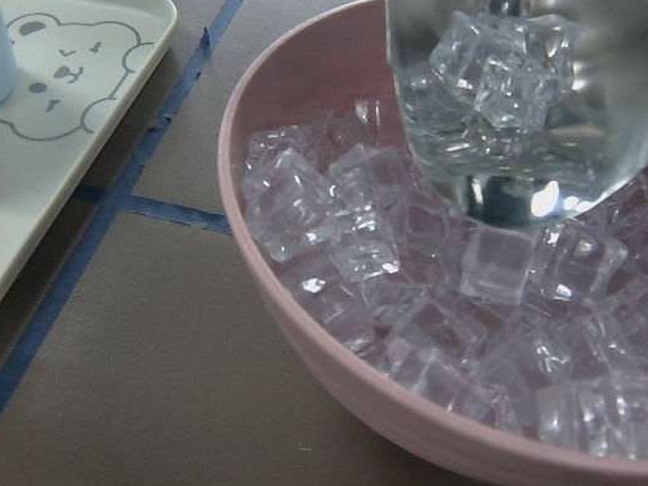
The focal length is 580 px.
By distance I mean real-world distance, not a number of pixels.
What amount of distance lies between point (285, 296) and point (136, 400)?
11.5 centimetres

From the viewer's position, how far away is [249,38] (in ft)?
1.162

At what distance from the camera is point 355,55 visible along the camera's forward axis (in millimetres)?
223

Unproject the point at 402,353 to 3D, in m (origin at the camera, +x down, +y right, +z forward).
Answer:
(0.031, 0.022, 0.164)

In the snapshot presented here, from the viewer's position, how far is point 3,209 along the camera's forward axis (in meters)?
0.271

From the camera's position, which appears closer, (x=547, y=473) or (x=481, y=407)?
(x=547, y=473)

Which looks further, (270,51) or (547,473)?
(270,51)

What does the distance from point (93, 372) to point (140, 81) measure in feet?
0.526

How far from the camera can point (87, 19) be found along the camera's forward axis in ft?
1.164

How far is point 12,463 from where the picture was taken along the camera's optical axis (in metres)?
0.211

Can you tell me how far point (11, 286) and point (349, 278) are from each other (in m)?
0.157

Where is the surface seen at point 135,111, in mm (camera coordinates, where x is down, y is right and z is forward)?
(-71, -102, 314)

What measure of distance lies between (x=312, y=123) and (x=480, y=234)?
0.247 feet

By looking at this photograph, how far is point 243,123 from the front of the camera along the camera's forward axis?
185 mm

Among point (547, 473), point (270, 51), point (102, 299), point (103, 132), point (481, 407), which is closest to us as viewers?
point (547, 473)

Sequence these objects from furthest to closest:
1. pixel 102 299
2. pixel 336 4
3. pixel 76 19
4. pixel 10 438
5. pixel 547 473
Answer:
pixel 336 4 > pixel 76 19 > pixel 102 299 > pixel 10 438 > pixel 547 473

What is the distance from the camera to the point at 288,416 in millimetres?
224

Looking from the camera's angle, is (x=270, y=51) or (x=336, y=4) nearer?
(x=270, y=51)

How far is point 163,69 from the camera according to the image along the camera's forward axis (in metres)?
0.334

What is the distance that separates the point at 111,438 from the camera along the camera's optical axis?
21.7 centimetres

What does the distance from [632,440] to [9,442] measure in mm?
208

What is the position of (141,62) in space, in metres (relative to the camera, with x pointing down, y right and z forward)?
(-0.105, -0.106, 0.336)

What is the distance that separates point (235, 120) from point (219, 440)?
119 millimetres
